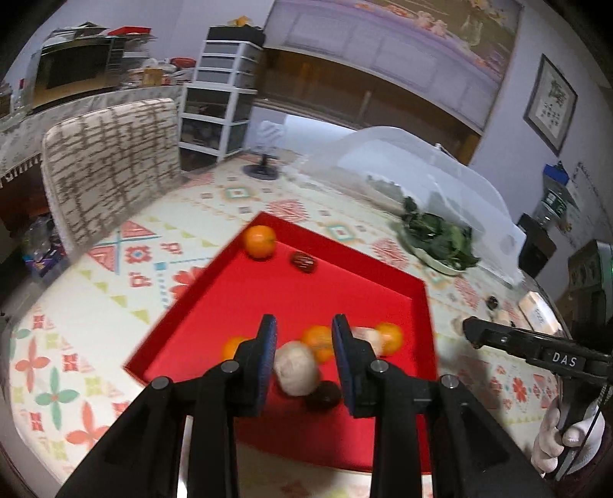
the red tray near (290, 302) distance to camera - 9 inches.
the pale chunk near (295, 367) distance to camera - 5 inches.
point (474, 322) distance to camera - 7 inches.
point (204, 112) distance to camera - 44 inches.
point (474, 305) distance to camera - 14 inches.
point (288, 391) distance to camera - 5 inches.
